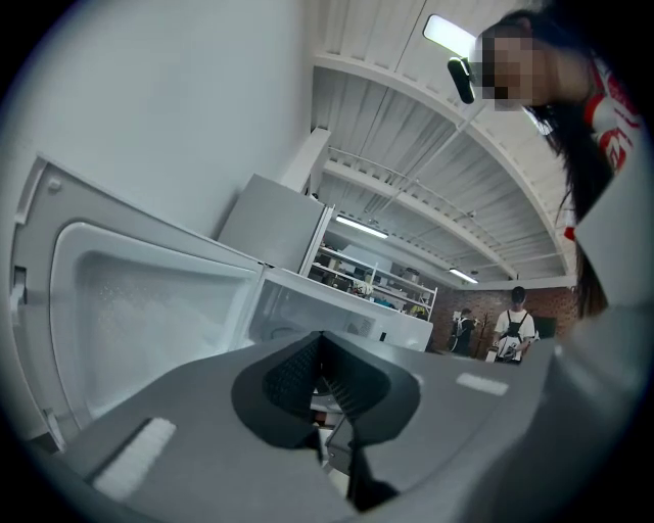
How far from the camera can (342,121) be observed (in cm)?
147.8

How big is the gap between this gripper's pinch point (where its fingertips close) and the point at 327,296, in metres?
0.221

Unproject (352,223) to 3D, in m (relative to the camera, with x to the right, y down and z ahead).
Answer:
(0.549, -0.721, 2.970)

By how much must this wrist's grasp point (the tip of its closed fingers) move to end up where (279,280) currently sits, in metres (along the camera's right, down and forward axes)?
(-0.105, -0.008, 0.218)

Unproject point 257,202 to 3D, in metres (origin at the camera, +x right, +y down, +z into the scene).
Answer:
(-0.366, -0.312, 0.778)

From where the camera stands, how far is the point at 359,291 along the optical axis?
6.323 ft

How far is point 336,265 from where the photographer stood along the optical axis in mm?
3494

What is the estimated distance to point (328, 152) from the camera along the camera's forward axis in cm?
202.3

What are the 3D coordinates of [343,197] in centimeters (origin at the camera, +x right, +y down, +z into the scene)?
(39.3, -124.2, 294.8)

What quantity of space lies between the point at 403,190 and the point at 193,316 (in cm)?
244.9

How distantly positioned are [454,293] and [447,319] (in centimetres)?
74.2

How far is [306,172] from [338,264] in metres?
2.312

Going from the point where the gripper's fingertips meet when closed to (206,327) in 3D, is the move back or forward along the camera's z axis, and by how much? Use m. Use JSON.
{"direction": "forward", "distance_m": 0.082}

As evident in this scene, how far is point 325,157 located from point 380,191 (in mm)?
958

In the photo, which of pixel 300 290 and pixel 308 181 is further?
pixel 308 181

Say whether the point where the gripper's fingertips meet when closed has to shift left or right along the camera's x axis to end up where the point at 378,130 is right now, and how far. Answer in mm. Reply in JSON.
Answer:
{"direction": "right", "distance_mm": 628}

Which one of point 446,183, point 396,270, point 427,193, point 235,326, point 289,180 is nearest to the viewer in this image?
point 235,326

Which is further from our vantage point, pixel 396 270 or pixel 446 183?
pixel 396 270

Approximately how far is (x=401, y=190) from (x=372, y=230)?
1085 millimetres

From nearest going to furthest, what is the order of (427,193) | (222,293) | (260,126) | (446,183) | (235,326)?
(222,293), (235,326), (260,126), (446,183), (427,193)

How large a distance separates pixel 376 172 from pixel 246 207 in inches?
80.33

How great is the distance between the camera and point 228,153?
2.092 feet

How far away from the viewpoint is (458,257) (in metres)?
3.050

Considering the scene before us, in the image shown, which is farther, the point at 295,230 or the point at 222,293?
the point at 295,230

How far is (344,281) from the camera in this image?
98.04 inches

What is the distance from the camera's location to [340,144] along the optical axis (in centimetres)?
182.6

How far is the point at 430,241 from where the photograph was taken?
303.3 cm
